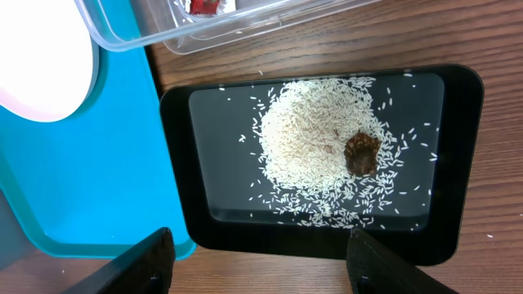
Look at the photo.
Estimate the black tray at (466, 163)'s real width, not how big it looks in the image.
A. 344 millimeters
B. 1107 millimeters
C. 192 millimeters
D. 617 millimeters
C. 192 millimeters
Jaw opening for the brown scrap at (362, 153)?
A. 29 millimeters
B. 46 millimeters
A. 29 millimeters
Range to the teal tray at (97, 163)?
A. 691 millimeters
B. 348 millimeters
B. 348 millimeters
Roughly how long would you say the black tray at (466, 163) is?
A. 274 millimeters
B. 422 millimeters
A. 274 millimeters
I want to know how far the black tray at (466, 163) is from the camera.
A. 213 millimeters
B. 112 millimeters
A. 213 millimeters
